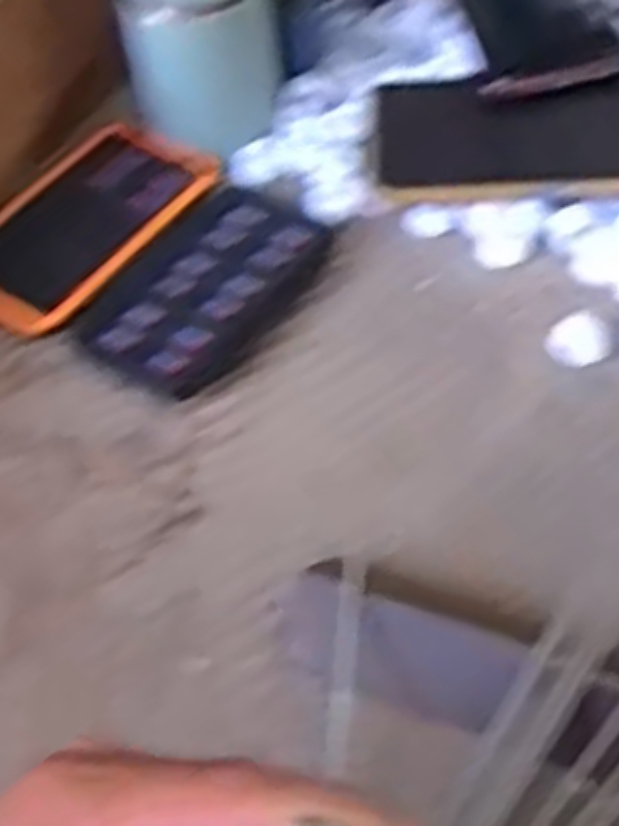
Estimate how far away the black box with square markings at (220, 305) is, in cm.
59.4
